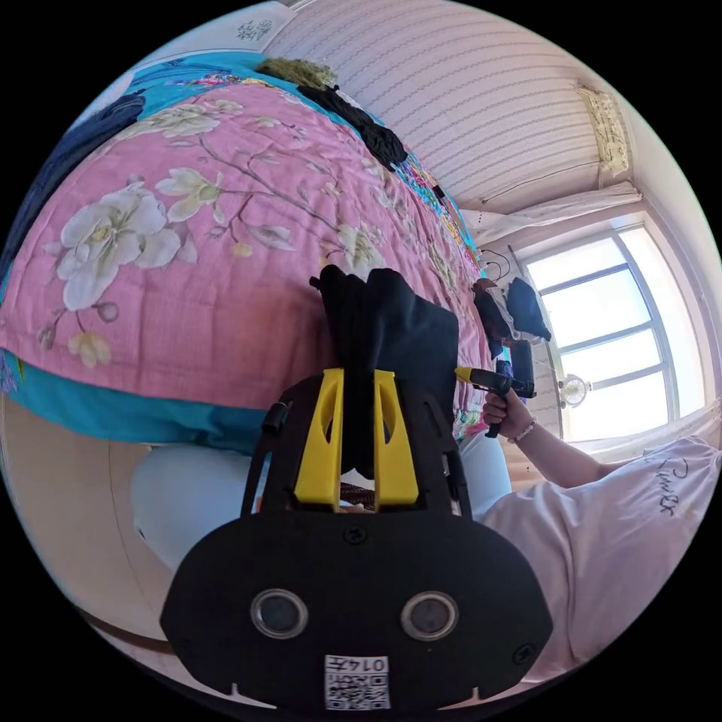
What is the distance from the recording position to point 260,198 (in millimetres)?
175

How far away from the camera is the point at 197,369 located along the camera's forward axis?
0.136 meters

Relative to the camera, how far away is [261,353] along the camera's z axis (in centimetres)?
17.3

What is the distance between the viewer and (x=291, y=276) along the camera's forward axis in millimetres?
200

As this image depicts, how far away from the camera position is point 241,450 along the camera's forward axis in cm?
18.4

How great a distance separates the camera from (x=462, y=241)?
114.1cm

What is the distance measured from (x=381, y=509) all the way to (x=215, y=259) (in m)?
0.210

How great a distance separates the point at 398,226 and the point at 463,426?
1.880ft

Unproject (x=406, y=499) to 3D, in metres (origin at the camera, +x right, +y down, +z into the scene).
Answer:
(0.014, 0.042, 0.060)

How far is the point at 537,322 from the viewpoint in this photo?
0.709m

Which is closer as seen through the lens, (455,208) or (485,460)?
(485,460)

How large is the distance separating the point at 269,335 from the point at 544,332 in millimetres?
1049

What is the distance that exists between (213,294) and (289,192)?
6.96 inches

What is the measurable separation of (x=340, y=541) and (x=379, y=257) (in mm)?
360

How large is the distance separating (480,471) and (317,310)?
0.573 m

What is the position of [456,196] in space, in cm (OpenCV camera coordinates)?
(95.4, -173.5, 159.3)

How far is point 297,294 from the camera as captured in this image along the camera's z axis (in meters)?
0.203

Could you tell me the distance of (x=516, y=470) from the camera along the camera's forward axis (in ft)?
4.566

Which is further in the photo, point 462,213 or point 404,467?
point 462,213

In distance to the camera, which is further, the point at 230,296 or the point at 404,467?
the point at 230,296

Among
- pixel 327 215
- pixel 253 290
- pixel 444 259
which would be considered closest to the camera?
pixel 253 290

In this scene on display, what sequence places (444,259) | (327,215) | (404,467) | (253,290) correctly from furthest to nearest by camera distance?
(444,259)
(327,215)
(253,290)
(404,467)

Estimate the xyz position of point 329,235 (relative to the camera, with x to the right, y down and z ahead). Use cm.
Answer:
(-4.4, -17.6, 24.8)
